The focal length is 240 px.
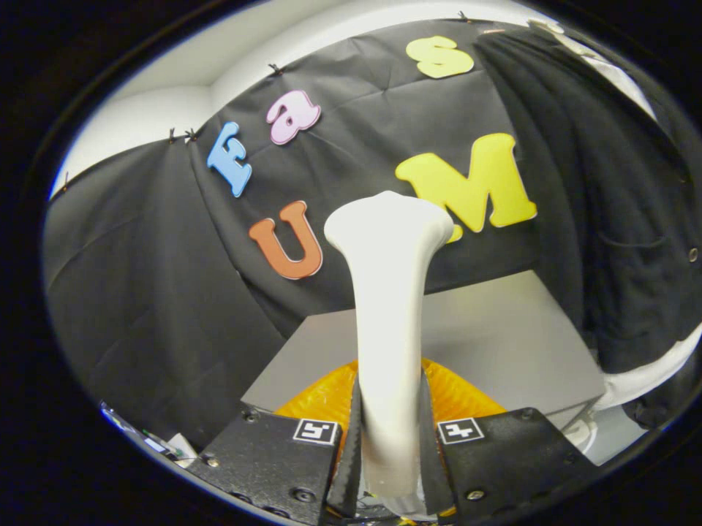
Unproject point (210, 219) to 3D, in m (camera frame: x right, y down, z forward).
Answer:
(-0.605, -0.207, 0.851)

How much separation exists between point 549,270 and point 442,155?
467mm

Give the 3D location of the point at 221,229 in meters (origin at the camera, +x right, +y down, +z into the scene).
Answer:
(-0.546, -0.156, 0.865)

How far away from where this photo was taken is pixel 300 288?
87.2 centimetres

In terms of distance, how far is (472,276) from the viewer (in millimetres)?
673

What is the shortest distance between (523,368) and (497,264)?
0.524 m

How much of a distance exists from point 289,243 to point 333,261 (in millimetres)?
172

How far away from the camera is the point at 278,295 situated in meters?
0.913

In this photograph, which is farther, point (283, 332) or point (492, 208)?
point (283, 332)

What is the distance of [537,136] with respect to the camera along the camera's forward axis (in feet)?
0.521

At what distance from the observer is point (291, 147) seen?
0.660 meters

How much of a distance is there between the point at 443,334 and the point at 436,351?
0.042m

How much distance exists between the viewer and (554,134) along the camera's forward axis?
0.134 meters

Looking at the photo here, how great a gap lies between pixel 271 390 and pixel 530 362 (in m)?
0.414

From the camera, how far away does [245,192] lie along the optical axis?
2.530ft

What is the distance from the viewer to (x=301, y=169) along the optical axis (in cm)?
68.3

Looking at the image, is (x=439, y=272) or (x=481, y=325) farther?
(x=439, y=272)

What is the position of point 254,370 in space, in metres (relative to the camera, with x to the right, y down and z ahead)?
(-0.434, 0.509, 0.843)

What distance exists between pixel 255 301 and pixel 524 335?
3.223 feet

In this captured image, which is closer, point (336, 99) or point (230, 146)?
point (336, 99)

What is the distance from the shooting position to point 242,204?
0.795 m

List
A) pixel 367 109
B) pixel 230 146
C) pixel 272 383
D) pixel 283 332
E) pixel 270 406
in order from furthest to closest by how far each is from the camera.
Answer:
1. pixel 283 332
2. pixel 230 146
3. pixel 367 109
4. pixel 272 383
5. pixel 270 406

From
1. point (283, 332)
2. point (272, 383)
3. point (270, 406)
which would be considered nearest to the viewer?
point (270, 406)
